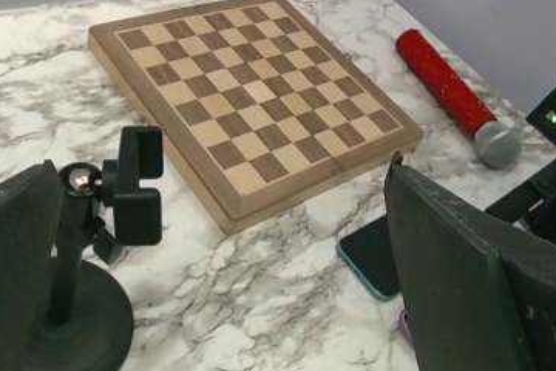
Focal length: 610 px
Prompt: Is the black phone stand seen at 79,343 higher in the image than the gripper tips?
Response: no

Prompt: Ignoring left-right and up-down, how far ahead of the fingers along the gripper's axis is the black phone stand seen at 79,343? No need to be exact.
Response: 6 cm

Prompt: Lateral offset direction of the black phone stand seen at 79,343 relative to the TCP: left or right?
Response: left

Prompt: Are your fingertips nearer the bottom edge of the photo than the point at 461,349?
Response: no

